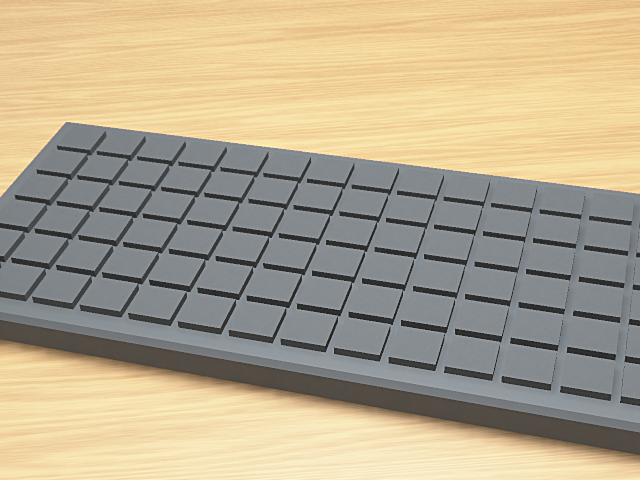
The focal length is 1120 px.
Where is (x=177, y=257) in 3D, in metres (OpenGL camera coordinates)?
(-0.054, -0.007, -0.423)

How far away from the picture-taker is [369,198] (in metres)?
0.45

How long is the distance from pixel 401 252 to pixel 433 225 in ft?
0.08

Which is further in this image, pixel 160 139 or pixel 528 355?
pixel 160 139

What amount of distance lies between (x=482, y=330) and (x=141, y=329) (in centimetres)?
11.9

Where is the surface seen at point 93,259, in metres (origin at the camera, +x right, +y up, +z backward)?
(-0.086, -0.007, -0.424)

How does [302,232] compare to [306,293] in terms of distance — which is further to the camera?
[302,232]

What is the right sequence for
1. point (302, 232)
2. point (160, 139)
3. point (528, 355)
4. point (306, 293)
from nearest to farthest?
point (528, 355)
point (306, 293)
point (302, 232)
point (160, 139)

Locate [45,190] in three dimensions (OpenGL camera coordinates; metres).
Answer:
(-0.113, 0.020, -0.462)

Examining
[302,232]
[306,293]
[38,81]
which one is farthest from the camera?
[38,81]

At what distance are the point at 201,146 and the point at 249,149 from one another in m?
0.02

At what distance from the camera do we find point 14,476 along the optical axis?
363 mm

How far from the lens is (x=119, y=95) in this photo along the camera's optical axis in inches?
21.87

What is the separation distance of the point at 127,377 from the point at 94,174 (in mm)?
109

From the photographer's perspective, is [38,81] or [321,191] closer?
[321,191]

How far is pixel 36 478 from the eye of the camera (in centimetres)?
36.2

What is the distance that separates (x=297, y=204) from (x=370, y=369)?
95 millimetres

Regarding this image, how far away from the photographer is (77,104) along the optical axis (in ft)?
1.80

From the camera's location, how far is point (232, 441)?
1.217ft

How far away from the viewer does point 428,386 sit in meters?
0.37

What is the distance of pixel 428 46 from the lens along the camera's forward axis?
0.58 metres

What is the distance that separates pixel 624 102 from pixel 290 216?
0.618ft

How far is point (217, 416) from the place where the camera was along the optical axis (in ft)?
1.25
